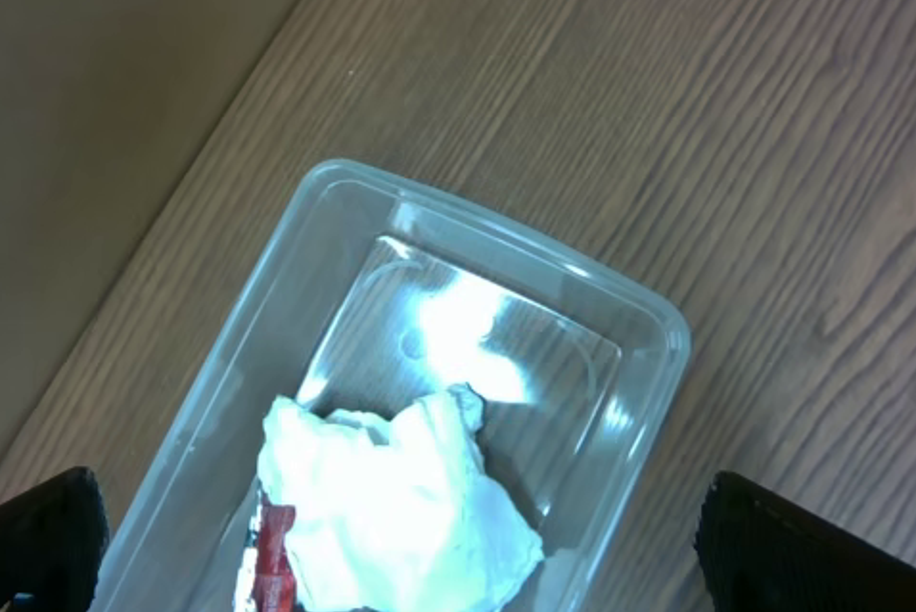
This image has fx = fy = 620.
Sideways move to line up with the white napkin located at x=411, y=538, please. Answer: About 0.5 cm right, I think.
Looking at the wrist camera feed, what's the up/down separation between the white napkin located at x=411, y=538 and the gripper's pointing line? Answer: Moving 18.0 cm down aligns it.
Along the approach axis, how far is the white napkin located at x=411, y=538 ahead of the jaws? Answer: Roughly 15.9 cm.
